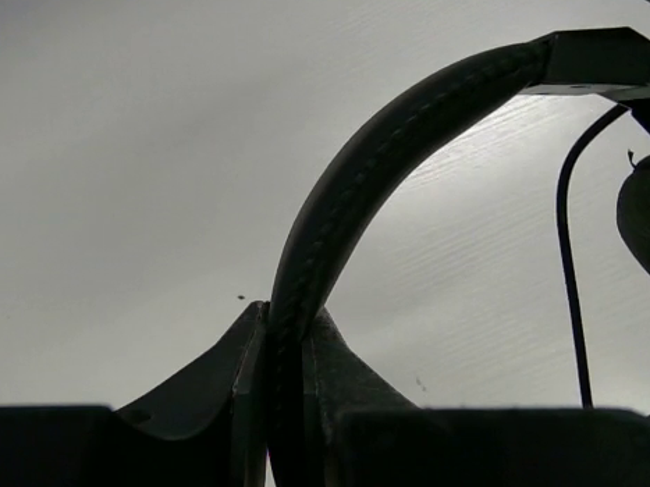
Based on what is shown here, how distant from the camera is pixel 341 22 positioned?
0.426 meters

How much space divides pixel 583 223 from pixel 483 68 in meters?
0.312

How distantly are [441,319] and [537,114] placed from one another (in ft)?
0.547

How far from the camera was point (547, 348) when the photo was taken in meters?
0.385

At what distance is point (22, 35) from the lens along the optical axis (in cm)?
44.3

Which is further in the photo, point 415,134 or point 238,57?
point 238,57

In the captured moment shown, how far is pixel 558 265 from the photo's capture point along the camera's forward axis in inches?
15.43

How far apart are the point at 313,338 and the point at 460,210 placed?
1.008ft

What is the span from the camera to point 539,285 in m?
0.391

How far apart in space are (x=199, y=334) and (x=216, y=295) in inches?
1.24

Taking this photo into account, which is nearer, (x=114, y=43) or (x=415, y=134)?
(x=415, y=134)

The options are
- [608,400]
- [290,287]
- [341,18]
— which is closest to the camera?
[290,287]

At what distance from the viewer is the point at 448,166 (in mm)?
406

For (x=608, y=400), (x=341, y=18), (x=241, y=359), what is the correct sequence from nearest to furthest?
(x=241, y=359) → (x=608, y=400) → (x=341, y=18)

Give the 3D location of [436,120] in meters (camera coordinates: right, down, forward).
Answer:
(0.025, -0.027, 0.122)

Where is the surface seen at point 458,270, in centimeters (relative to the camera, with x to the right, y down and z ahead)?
(9.6, 2.0, 39.6)

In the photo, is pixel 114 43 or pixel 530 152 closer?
pixel 530 152

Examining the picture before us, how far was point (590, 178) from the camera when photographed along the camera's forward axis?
0.398m

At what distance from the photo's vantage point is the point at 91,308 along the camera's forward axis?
409mm

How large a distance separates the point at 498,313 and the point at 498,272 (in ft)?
0.098

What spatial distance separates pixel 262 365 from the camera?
0.347 ft

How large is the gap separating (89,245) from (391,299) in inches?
9.23

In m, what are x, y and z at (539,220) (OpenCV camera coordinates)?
(0.154, -0.016, 0.397)
